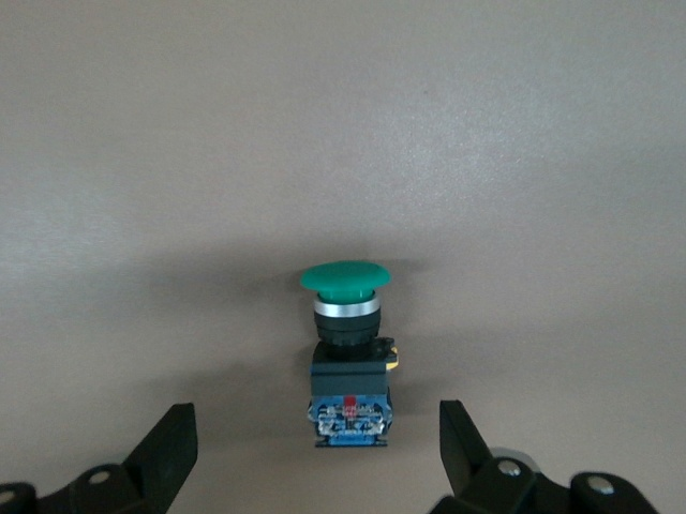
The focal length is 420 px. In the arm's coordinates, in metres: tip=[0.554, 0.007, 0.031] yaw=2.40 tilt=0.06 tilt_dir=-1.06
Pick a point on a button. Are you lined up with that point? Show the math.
Button: pixel (347, 363)
Going straight down, the gripper lands at: (322, 391)
Gap right in the picture ≈ 0.011 m
Gap up in the picture ≈ 0.013 m
Picture right, in the arm's axes = (cos(yaw), sin(yaw)) = (cos(2.40), sin(2.40)) = (-0.737, 0.675)
Picture up, in the arm's axes = (-sin(yaw), cos(yaw)) = (-0.675, -0.737)
Move = gap right × picture right + gap up × picture up = 0.011 × (-0.737, 0.675) + 0.013 × (-0.675, -0.737) = (-0.017, -0.002) m
Target = tip + move = (0.554, 0.007) + (-0.017, -0.002) = (0.537, 0.005) m
Length of the move = √((-0.017)² + (-0.002)²) = 0.017 m
Lined up (within 0.02 m)? 0.017 < 0.02, so yes
